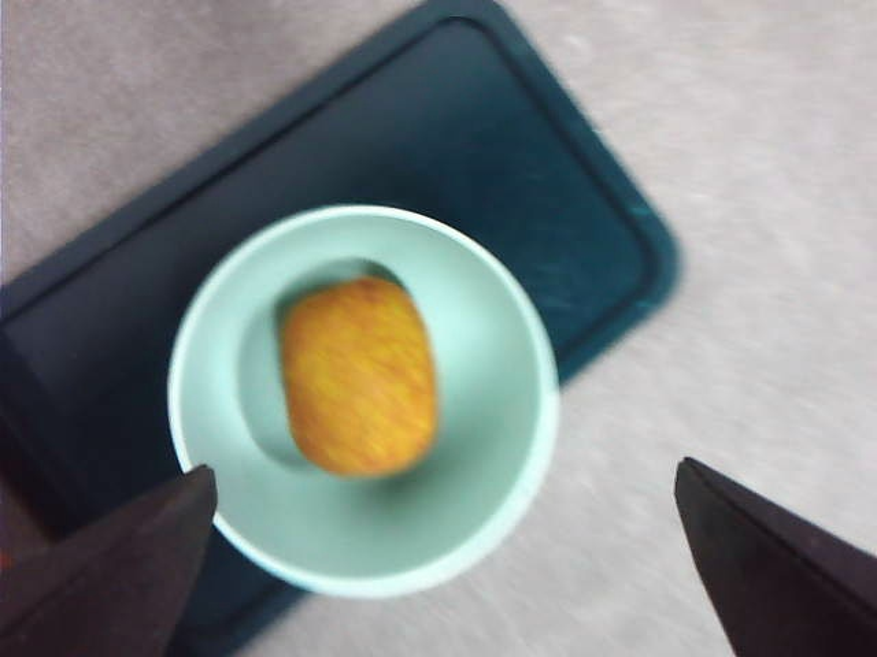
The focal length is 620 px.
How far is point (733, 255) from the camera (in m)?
0.280
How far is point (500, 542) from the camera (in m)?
0.261
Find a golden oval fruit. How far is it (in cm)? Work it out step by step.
Location: (359, 374)
Opposite edges: (343, 283), (375, 475)
Apparent span = sqrt((375 - 343)**2 + (475 - 283)**2) = 195 px
Actual span ~ 6.8 cm
Distance = focal length * actual span / apparent span = 620 * 6.8 / 195 = 21.6 cm
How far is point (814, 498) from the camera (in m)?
0.276
